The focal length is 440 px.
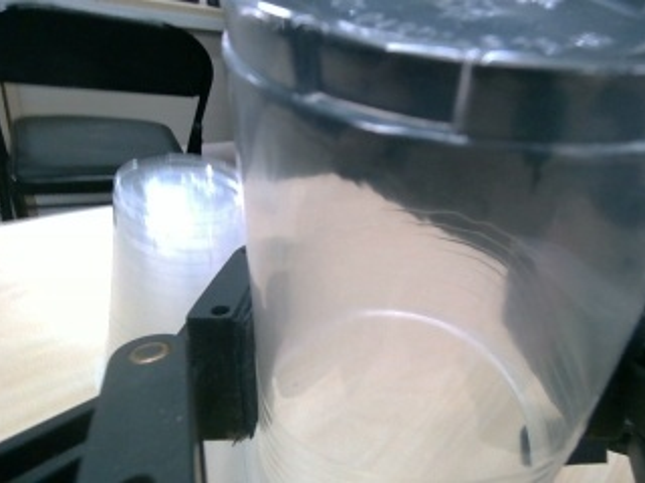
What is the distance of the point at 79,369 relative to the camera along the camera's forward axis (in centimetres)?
30.4

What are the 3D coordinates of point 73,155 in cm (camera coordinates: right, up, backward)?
(-57.8, 20.0, -106.3)

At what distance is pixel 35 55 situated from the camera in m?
0.86

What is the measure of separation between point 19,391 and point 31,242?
17.1 cm

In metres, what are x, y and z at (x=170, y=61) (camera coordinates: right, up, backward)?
(-0.326, 0.389, -0.967)

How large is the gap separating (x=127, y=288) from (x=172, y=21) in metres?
1.49

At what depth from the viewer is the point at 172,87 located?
102.7cm

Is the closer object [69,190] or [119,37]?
[119,37]

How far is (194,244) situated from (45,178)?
1.02m

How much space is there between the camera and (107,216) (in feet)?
1.52

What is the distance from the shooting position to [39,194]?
1.00m

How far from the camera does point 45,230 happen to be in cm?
42.6

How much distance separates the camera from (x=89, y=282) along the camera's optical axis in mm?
377

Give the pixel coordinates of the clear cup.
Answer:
[472, 262]

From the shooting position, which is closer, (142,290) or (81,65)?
(142,290)

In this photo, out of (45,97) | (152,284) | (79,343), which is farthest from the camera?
(45,97)

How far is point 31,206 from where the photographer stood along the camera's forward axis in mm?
1248

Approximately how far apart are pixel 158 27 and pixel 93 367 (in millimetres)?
792
